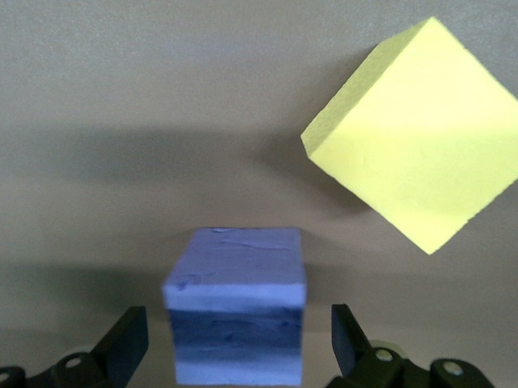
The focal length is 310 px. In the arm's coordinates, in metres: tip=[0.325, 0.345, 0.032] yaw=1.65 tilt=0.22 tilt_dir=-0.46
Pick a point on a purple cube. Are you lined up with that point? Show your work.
Purple cube: at (235, 316)
Spot straight below the gripper: (240, 309)
Offset right in the image ≈ 0.003 m
Offset up in the image ≈ 0.019 m, ignoring height (the point only appears below the landing spot because of the viewpoint)
Image right, in the arm's axes = (cos(yaw), sin(yaw)) = (cos(1.65), sin(1.65)) = (-0.079, 0.997)
Image up, in the arm's axes = (-sin(yaw), cos(yaw)) = (-0.997, -0.079)
Move = offset right × image right + offset up × image up = 0.003 × (-0.079, 0.997) + 0.019 × (-0.997, -0.079) = (-0.019, 0.001) m
Goal = tip + move = (0.325, 0.345) + (-0.019, 0.001) = (0.306, 0.346) m
Length of the move = √((-0.019)² + 0.001²) = 0.019 m
Lined up (within 0.02 m)? 0.019 < 0.02, so yes
